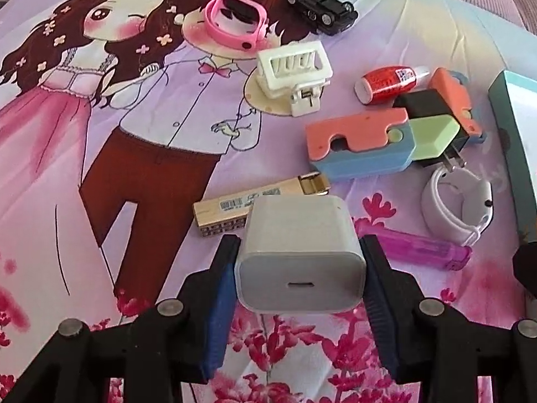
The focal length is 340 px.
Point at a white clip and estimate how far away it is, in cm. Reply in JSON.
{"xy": [294, 72], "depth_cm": 23.9}
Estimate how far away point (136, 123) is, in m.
0.22
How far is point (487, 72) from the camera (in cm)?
30.9
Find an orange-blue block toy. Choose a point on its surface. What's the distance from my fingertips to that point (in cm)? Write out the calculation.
Where the fingertips would meet: at (295, 246), depth ≈ 13.1 cm
Orange-blue block toy: at (359, 147), depth ≈ 21.0 cm
Forward = object depth - fingertip depth = 21.0 - 13.1 = 7.9 cm
Right of the fingertips ≈ 3.9 cm
Down from the fingertips ≈ -4.1 cm
Distance = √(forward² + right² + down²) = √(7.9² + 3.9² + (-4.1)²) = 9.7 cm
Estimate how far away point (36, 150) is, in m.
0.19
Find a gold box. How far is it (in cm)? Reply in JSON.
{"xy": [226, 212], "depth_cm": 18.2}
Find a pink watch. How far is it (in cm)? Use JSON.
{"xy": [237, 20], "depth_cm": 29.1}
